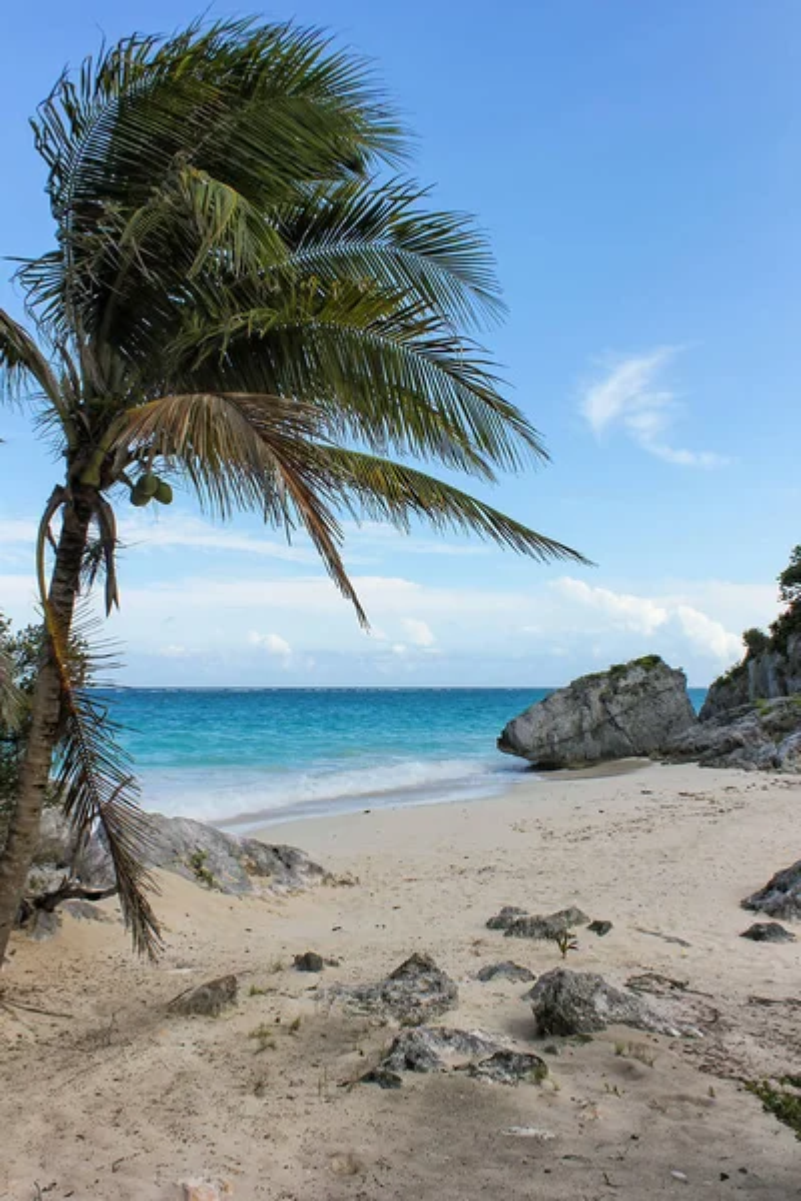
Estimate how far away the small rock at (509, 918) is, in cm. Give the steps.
Opposite edges: (489, 930), (519, 907)
Real span: about 34.6 cm
Apparent span = sqrt((519 - 489)^2 + (930 - 907)^2) = 38 px
Focal length: about 900 px
Distance from the camera = focal length * real span / apparent span = 900 * 34.6 / 38 = 819.5 cm
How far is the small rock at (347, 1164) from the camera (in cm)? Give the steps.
Opposite edges: (330, 1164), (363, 1164)
Real span: about 14.2 cm
Apparent span = 363 - 330 = 33 px
Distance from the camera = focal length * real span / apparent span = 900 * 14.2 / 33 = 387.3 cm
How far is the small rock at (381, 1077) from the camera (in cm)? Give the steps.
Opposite edges: (362, 1074), (402, 1084)
Real span: about 21.0 cm
Apparent span = sqrt((402 - 362)^2 + (1084 - 1074)^2) = 41 px
Distance from the camera = focal length * real span / apparent span = 900 * 21.0 / 41 = 461.0 cm
